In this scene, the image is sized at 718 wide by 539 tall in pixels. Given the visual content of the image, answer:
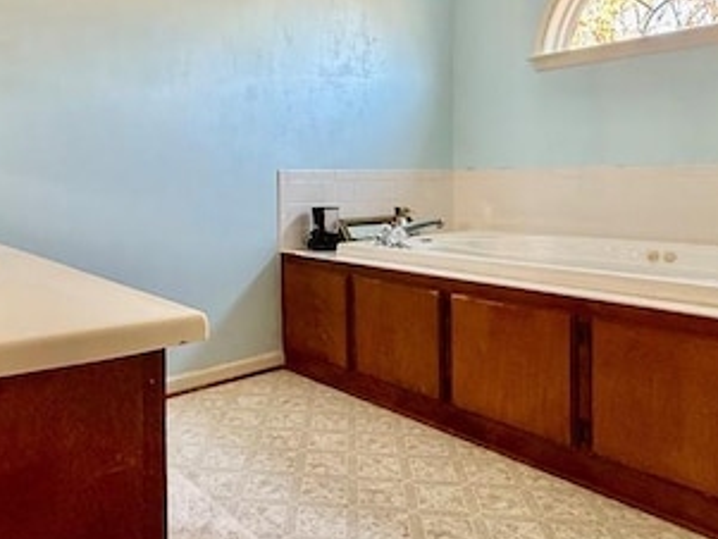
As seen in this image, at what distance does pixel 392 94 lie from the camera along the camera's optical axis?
3467 millimetres

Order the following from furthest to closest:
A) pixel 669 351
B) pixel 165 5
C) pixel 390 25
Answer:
pixel 390 25
pixel 165 5
pixel 669 351

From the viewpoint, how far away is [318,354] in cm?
301

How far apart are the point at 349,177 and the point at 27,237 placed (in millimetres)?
1712

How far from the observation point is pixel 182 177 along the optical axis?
8.57ft

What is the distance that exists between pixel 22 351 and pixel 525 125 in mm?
3423

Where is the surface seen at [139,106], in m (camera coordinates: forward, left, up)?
(2.41, 0.95, 0.71)

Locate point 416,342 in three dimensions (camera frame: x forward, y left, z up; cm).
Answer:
(263, -21, -27)

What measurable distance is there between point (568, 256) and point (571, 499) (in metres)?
1.19

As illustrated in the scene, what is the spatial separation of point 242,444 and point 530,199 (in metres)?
2.15

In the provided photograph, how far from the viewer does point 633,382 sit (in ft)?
6.83

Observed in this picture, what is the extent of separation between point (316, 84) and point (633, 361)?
1889 millimetres

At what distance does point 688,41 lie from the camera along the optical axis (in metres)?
2.95

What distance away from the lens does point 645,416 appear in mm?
2061

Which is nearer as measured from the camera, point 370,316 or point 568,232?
point 370,316

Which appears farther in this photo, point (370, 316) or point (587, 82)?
point (587, 82)

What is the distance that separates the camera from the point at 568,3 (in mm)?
3328

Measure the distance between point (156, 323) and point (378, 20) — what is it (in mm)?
3139

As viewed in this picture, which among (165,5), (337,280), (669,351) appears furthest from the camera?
(337,280)

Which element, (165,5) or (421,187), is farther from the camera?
(421,187)

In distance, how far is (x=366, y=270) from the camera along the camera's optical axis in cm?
279

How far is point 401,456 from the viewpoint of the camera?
7.66 ft

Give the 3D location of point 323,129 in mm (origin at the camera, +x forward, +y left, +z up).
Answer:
(3138, 206, 750)
